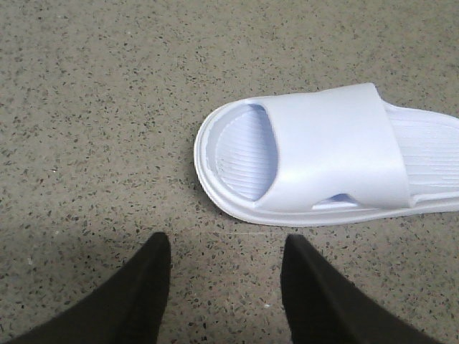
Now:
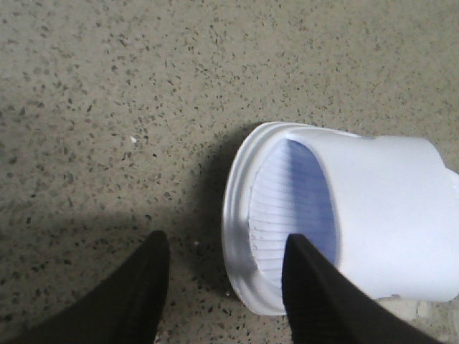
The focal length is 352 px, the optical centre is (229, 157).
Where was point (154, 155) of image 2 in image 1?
[159, 131]
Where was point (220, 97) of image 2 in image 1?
[206, 93]
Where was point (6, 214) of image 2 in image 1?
[73, 167]
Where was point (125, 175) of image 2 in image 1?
[141, 144]
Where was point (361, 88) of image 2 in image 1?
[340, 69]
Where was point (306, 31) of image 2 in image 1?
[278, 39]
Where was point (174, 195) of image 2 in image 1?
[175, 154]
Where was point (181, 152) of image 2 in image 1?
[178, 129]
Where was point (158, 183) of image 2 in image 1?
[163, 147]
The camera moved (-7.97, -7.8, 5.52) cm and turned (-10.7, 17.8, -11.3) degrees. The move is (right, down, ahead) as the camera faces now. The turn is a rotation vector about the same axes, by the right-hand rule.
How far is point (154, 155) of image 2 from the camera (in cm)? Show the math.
Match in image 1: (159, 131)
Lens distortion: small
With the camera's turn undone = (159, 131) rotated by (10.7, -17.8, 11.3) degrees = (44, 28)
Shift in y = 28 − 155 = -127 px
Pixels from centre = 28 − 157 = -129 px
Depth = (focal length × move down − pixels from centre × move ahead) / shift = (352 × (-7.8) − (-129) × 5.52) / (-127) = (-2745.6 − (-712.08)) / (-127) = -2033.52 / (-127) = 16.0 cm
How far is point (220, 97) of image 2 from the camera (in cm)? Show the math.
Match in image 1: (206, 93)
Lens distortion: small
With the camera's turn undone = (206, 93) rotated by (10.7, -17.8, 11.3) degrees = (108, -1)
Shift in x = 108 − 220 = -112 px
Pixels from centre = 108 − 229 = -121 px
Depth = (focal length × move right − pixels from centre × move ahead) / shift = (352 × (-7.97) − (-121) × 5.52) / (-112) = (-2805.44 − (-667.92)) / (-112) = -2137.52 / (-112) = 19.1 cm
